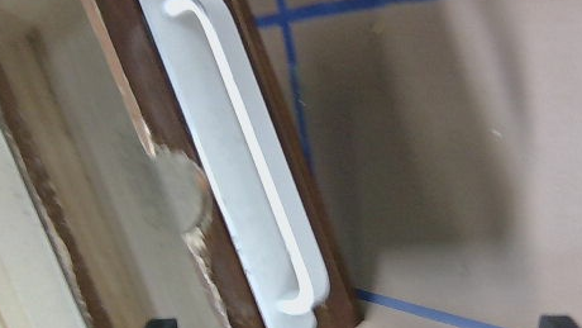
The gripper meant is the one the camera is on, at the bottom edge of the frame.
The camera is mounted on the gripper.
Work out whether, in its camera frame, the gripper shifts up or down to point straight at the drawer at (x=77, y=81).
Up.
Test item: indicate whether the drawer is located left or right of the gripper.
Left.
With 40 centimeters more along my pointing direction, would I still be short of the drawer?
Nope.
